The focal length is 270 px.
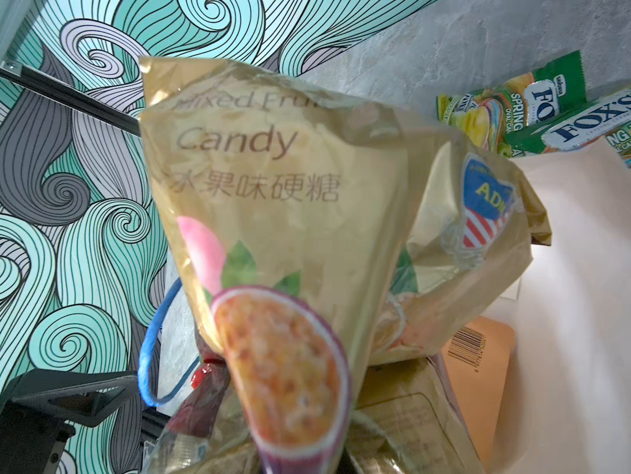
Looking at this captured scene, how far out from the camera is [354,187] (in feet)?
0.20

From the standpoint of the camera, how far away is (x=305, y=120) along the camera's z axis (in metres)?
0.07

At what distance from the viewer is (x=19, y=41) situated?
0.49m

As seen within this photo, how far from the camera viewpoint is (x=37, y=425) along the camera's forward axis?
182 mm

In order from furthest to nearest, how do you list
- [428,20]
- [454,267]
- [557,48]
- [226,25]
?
[226,25] → [428,20] → [557,48] → [454,267]

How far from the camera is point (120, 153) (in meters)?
0.72

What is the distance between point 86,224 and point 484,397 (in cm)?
85.1

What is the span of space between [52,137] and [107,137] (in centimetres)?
11.9

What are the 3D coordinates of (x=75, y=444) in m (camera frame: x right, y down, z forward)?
(-0.542, 0.436, 0.581)

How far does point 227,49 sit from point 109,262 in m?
0.58

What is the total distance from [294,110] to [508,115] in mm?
381

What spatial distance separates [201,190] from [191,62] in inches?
2.22

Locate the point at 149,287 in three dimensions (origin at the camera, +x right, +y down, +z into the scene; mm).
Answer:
(-485, 139, 758)

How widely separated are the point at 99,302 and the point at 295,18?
75.8 cm

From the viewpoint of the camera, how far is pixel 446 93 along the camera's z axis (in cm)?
41.8

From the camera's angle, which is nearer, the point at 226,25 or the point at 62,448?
the point at 62,448

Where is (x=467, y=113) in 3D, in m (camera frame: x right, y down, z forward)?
(0.197, -0.150, 0.354)

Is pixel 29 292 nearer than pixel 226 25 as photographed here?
No

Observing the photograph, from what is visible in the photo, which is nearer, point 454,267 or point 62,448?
point 454,267

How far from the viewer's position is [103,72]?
1.905 feet

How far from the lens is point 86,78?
597mm

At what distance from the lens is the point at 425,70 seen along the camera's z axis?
1.440 feet

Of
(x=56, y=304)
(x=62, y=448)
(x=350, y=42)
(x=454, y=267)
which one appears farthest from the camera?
(x=56, y=304)
